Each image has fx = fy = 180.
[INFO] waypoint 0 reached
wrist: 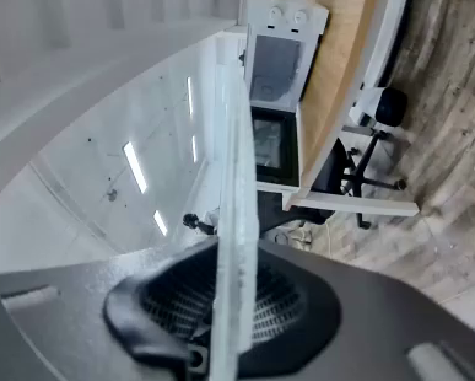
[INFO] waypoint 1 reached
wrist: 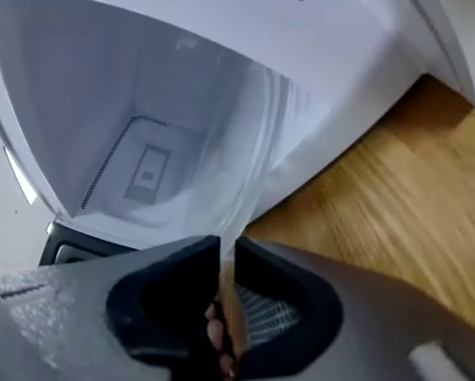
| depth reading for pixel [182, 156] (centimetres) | 38.8 |
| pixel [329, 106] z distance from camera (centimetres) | 7.5 |
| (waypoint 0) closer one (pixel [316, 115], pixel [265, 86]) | pixel [316, 115] |
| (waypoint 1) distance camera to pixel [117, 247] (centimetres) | 25.1 |
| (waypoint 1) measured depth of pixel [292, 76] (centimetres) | 6.2 |
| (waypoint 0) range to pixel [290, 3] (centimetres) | 37.4 |
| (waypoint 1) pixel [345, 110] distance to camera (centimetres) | 7.6 |
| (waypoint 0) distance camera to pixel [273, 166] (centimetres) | 65.8 |
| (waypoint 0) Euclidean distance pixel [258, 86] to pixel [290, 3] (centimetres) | 37.0 |
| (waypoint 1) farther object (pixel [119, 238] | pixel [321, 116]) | pixel [119, 238] |
